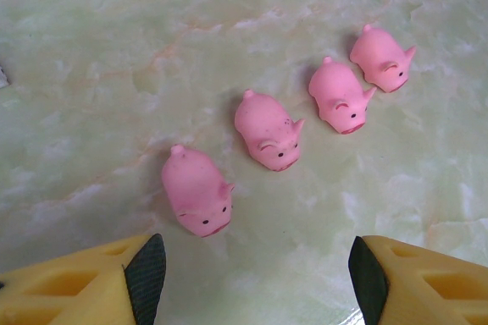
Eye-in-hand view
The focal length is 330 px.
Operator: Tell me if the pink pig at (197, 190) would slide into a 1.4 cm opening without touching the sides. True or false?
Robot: False.
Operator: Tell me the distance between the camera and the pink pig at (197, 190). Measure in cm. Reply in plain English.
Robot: 17 cm or so.
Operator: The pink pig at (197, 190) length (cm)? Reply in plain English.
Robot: close to 5 cm
